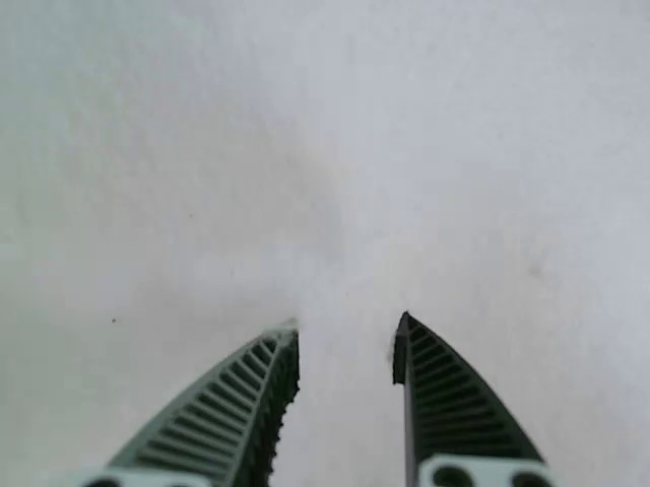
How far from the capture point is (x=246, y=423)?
92 millimetres

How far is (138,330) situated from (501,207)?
145mm

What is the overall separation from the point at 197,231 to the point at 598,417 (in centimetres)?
17.9

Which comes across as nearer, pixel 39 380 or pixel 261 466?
pixel 261 466

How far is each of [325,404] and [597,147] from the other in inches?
5.86

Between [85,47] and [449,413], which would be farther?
[85,47]

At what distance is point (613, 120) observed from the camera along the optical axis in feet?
0.607

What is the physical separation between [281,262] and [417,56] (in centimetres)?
9.3

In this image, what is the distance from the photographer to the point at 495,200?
18.1 centimetres

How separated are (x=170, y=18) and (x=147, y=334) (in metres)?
0.113

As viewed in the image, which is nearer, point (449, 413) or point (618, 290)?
point (449, 413)

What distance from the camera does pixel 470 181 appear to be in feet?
0.588

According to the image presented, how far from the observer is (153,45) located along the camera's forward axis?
6.38 inches

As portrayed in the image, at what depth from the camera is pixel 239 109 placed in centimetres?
16.7

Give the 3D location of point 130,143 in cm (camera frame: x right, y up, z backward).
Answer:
(-6.9, 3.6, -16.3)

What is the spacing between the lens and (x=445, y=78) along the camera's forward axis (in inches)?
6.92

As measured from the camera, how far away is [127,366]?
0.547 ft

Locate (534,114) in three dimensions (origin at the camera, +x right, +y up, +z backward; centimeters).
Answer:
(8.2, 5.2, -18.1)

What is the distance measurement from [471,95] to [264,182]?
3.40 inches

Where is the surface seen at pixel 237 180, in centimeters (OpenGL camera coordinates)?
(-3.2, 2.4, -16.8)

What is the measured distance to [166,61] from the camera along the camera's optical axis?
16.3 centimetres
